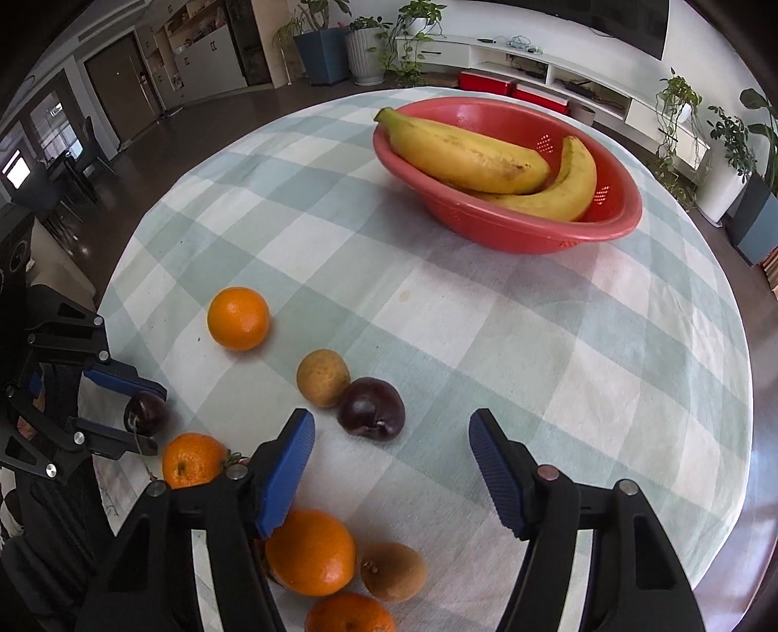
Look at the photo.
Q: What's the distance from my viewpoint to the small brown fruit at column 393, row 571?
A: 8.9 cm
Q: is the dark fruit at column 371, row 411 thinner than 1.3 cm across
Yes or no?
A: no
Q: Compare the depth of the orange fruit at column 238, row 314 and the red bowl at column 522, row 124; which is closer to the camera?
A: the orange fruit
